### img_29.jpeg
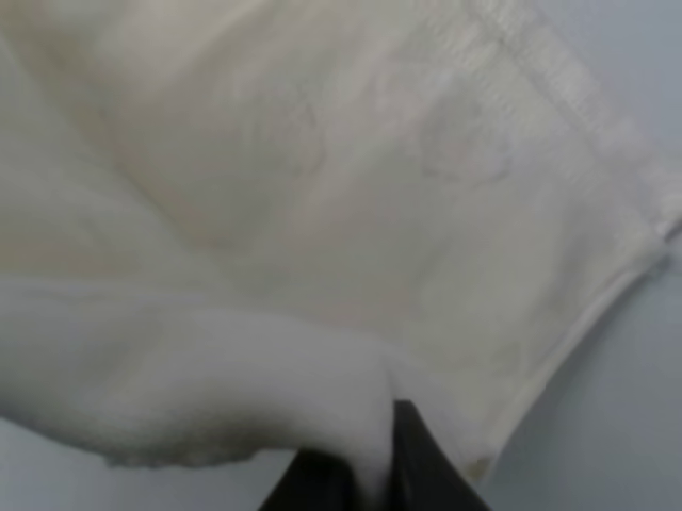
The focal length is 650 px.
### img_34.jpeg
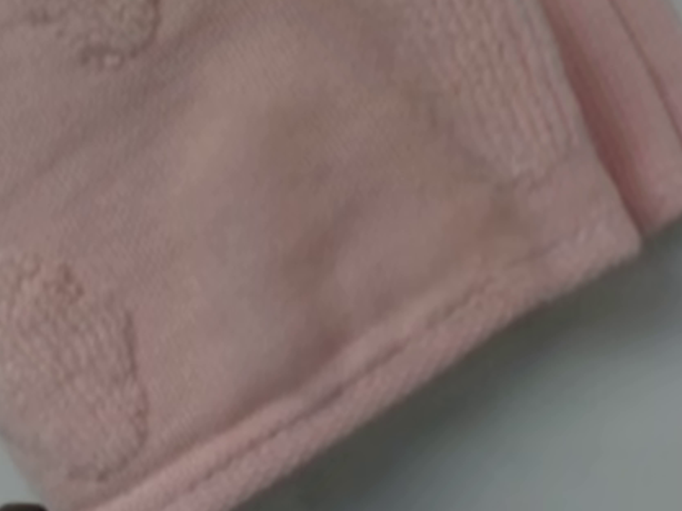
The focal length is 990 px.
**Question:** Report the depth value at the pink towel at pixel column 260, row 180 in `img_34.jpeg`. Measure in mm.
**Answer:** The pink towel at pixel column 260, row 180 in `img_34.jpeg` sits about 155 mm away.

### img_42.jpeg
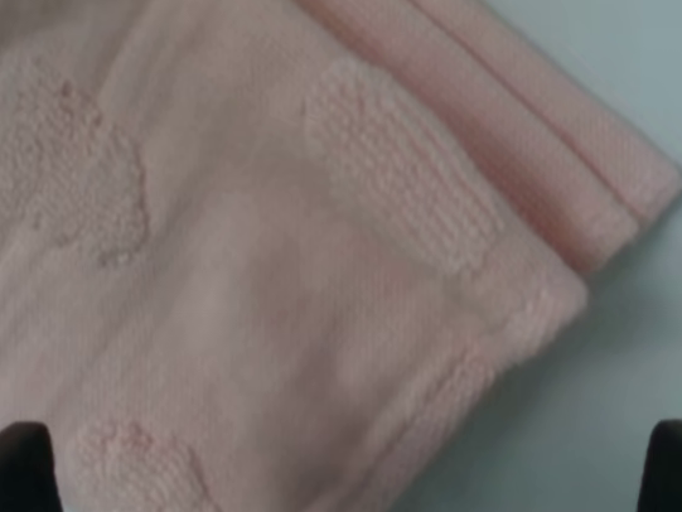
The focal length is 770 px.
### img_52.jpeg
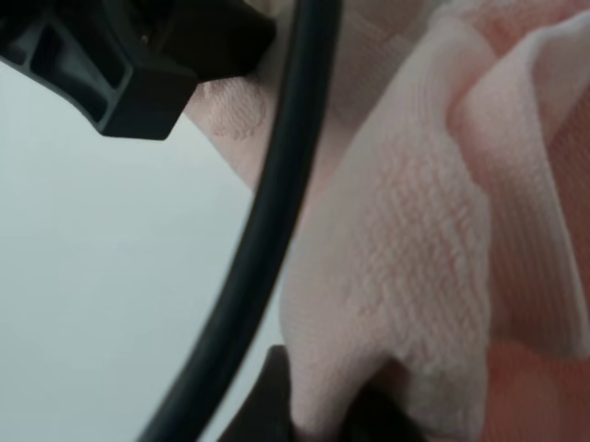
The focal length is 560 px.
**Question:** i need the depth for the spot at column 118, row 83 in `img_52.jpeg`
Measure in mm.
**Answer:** Estimated at 119 mm.

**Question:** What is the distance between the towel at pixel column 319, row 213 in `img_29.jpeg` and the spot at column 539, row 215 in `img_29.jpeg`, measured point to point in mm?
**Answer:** 73 mm or so.

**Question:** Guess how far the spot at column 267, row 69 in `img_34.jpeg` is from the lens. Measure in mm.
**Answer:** Looks like 155 mm.

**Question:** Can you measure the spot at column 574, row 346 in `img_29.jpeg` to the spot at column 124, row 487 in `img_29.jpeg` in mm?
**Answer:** It's about 151 mm.

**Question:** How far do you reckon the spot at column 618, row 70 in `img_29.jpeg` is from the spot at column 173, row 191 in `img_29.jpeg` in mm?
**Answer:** Looks like 152 mm.

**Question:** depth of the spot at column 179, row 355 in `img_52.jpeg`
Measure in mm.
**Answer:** Approximately 255 mm.

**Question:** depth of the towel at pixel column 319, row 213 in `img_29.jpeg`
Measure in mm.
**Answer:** About 212 mm.

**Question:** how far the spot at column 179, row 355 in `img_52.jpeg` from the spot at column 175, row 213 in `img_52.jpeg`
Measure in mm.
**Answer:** Estimated: 66 mm.

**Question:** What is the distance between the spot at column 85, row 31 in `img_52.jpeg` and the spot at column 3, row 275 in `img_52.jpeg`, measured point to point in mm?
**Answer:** Roughly 253 mm.

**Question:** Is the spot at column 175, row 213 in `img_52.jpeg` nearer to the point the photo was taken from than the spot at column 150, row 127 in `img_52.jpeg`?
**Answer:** no

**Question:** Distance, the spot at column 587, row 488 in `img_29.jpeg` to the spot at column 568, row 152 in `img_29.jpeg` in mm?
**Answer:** Straight line: 112 mm.

